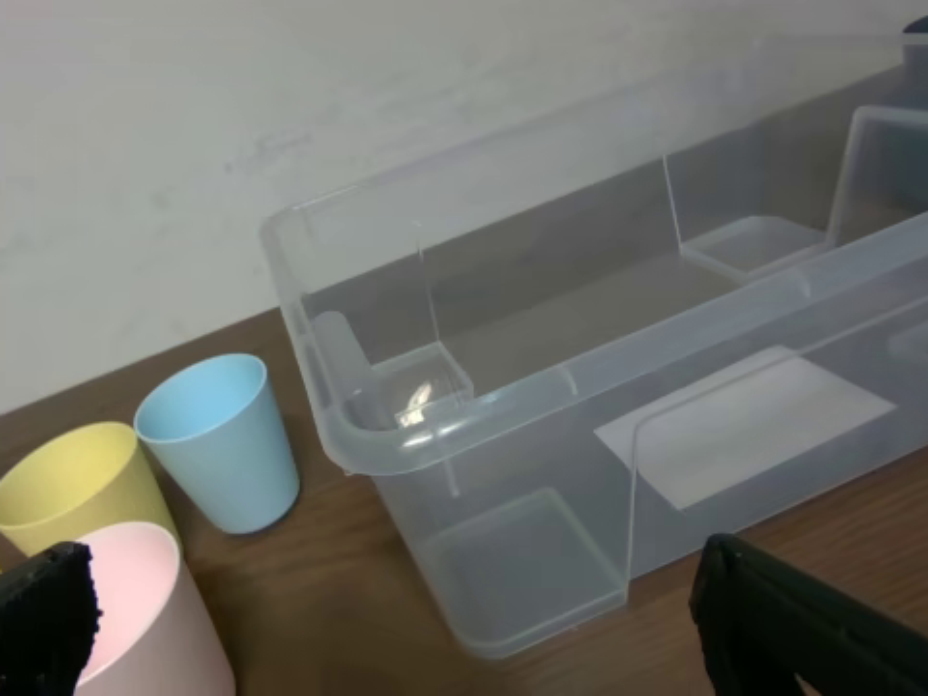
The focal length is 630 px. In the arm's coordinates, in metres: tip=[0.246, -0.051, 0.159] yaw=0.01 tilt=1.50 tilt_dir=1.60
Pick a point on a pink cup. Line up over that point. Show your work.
Pink cup: pixel (159, 656)
Going straight down, the gripper lands: below the picture
Error right in the picture ≈ -0.106 m
Error up in the picture ≈ 0.069 m
Picture right, in the arm's axes = (cos(yaw), sin(yaw)) = (cos(0.01), sin(0.01)) = (1.000, 0.010)
Picture up, in the arm's axes = (-sin(yaw), cos(yaw)) = (-0.010, 1.000)
Move = error right × picture right + error up × picture up = -0.106 × (1.000, 0.010) + 0.069 × (-0.010, 1.000) = (-0.107, 0.068) m
Target = tip + move = (0.246, -0.051) + (-0.107, 0.068) = (0.139, 0.017) m
Length of the move = √((-0.107)² + 0.068²) = 0.127 m
Lined up already (within 0.02 m)? 0.127 ≥ 0.02, so no
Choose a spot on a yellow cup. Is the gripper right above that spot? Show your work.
Yellow cup: pixel (87, 466)
Going straight down, the gripper lands: below the picture
Error right in the picture ≈ -0.197 m
Error up in the picture ≈ 0.202 m
Picture right, in the arm's axes = (cos(yaw), sin(yaw)) = (cos(0.01), sin(0.01)) = (1.000, 0.010)
Picture up, in the arm's axes = (-sin(yaw), cos(yaw)) = (-0.010, 1.000)
Move = error right × picture right + error up × picture up = -0.197 × (1.000, 0.010) + 0.202 × (-0.010, 1.000) = (-0.199, 0.200) m
Target = tip + move = (0.246, -0.051) + (-0.199, 0.200) = (0.047, 0.149) m
Length of the move = √((-0.199)² + 0.200²) = 0.282 m
Lined up (within 0.02 m)? 0.282 ≥ 0.02, so no
